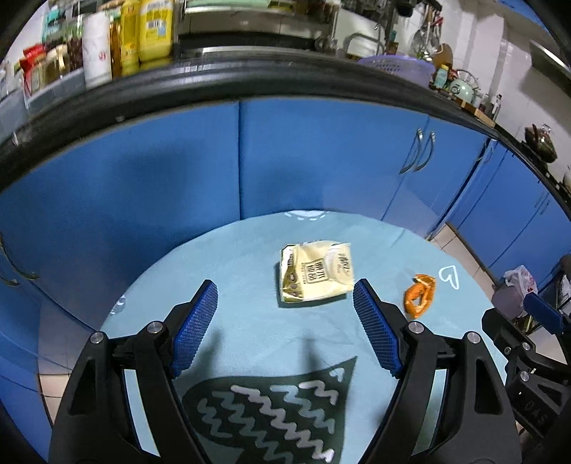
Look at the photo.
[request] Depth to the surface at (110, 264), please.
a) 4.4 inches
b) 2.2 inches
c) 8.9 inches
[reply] c)
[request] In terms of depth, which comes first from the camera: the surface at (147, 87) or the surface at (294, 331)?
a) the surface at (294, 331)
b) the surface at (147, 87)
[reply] b)
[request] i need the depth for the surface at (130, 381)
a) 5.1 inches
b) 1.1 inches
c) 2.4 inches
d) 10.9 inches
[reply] a)
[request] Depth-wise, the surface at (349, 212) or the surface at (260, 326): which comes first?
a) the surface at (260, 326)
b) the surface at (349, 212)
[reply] a)
